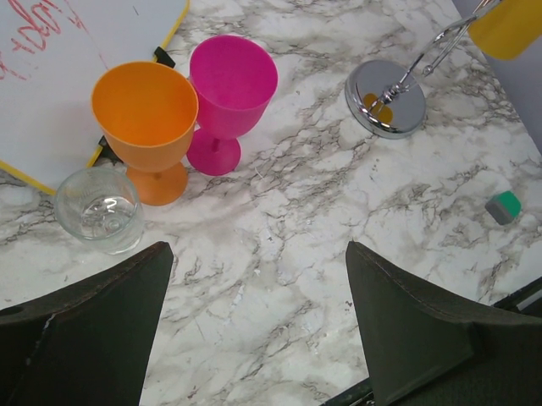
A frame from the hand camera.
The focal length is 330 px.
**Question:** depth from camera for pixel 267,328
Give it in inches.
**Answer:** 16.1 inches.

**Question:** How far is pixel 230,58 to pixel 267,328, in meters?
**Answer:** 0.312 meters.

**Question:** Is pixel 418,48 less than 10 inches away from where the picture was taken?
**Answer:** No.

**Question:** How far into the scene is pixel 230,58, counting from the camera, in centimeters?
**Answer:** 33.8 centimeters.

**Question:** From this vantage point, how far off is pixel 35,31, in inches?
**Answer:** 12.5 inches.

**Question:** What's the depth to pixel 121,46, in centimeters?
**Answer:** 40.0 centimeters.

